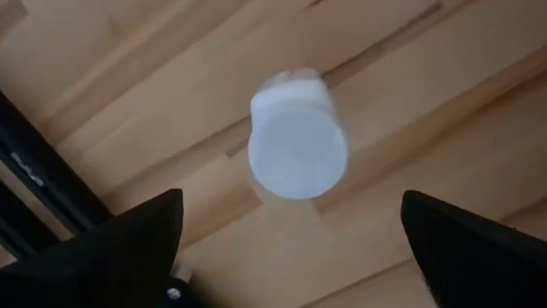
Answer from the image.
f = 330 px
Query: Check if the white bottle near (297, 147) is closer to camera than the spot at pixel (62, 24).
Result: Yes
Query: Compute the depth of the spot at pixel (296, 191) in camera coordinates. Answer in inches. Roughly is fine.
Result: 5
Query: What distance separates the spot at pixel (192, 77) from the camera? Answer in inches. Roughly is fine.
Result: 8
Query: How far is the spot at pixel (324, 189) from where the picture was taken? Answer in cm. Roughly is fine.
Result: 13
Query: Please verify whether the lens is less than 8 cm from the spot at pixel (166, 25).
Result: No
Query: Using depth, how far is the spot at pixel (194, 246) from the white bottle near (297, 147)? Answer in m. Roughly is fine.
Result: 0.16
